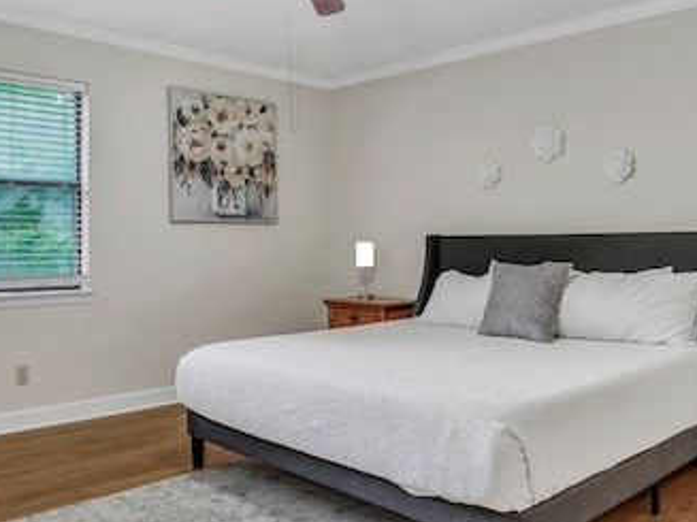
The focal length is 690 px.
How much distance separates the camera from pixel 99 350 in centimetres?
455

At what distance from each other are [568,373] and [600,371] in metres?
0.14

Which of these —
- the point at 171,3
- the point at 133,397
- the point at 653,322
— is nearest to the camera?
the point at 653,322

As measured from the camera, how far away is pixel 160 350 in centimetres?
487

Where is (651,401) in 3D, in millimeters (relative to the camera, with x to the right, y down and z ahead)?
(1169, 543, 2644)

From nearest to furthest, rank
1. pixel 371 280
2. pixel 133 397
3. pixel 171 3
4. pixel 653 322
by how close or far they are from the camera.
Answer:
pixel 653 322 → pixel 171 3 → pixel 133 397 → pixel 371 280

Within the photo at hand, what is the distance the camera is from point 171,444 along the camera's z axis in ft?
12.9

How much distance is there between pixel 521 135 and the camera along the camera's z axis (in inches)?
180

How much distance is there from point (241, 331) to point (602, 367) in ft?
10.5

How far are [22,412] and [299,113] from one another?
3.05 meters

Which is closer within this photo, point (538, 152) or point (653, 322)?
point (653, 322)

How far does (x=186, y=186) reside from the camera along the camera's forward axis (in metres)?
4.97

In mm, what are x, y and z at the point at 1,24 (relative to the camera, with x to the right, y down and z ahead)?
(-2040, -1391, 4113)

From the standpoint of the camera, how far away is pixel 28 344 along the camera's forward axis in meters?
4.23

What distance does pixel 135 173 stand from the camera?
4.71 metres

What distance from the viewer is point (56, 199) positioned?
440 cm

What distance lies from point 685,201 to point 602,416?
6.46ft

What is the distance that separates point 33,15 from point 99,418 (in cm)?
252

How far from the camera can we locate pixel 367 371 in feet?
8.93

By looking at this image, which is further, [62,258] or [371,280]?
[371,280]

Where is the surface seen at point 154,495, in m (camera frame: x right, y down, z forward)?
(-0.86, 1.05, 3.11)

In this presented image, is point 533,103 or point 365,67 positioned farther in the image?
point 365,67

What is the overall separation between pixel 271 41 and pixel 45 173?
1709 millimetres
